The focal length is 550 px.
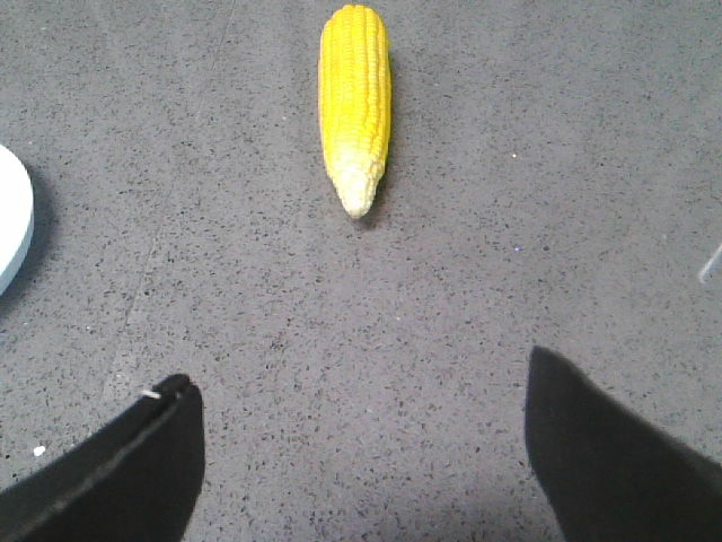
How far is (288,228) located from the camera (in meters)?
0.34

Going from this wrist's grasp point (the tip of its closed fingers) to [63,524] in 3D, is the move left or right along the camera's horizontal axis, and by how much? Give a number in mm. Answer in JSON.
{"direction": "left", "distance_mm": 38}

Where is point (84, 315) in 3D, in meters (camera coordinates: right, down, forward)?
(-0.150, 0.032, 0.308)

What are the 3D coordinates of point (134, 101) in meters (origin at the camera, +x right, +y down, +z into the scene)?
(-0.166, -0.117, 0.417)

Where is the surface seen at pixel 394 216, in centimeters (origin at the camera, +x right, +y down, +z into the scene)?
(2.3, -2.6, 35.0)

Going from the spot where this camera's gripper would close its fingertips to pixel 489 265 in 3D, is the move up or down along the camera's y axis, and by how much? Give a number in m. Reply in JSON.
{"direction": "up", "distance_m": 0.027}

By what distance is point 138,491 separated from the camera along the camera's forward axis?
3.40 inches

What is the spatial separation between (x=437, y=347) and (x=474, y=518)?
84 mm

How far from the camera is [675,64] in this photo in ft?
1.46

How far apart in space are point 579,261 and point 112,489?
30.2cm

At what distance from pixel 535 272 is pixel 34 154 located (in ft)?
1.11

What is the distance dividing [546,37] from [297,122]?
0.23 meters

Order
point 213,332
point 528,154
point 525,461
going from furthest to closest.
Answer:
point 528,154 → point 213,332 → point 525,461

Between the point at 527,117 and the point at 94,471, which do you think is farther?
the point at 527,117

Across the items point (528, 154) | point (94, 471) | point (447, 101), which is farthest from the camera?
point (447, 101)

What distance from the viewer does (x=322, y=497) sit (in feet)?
0.83

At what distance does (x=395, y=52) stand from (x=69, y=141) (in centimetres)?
25.5

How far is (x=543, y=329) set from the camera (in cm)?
30.2

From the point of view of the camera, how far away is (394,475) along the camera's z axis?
25.7cm

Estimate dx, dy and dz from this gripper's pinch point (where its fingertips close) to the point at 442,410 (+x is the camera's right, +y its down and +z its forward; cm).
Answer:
(3.9, 4.4, 15.9)

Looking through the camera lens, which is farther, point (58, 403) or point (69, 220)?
point (69, 220)

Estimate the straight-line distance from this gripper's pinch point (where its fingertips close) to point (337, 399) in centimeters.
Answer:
16.7

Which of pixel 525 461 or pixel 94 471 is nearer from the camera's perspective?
pixel 94 471

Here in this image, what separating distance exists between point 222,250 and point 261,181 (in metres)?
0.06

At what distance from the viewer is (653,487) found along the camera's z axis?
7.2 centimetres

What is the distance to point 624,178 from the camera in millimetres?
369

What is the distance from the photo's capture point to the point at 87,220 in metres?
0.35
